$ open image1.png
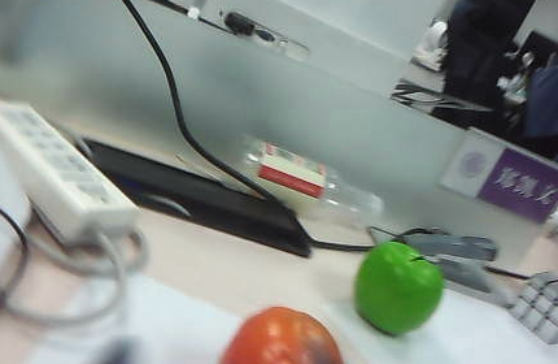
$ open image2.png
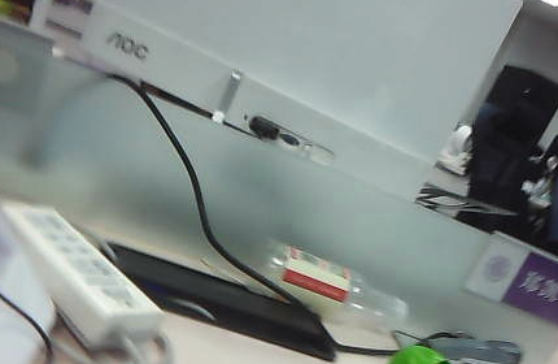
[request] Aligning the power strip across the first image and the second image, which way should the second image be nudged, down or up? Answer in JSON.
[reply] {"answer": "up"}
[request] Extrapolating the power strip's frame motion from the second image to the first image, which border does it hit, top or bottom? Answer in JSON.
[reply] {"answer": "top"}
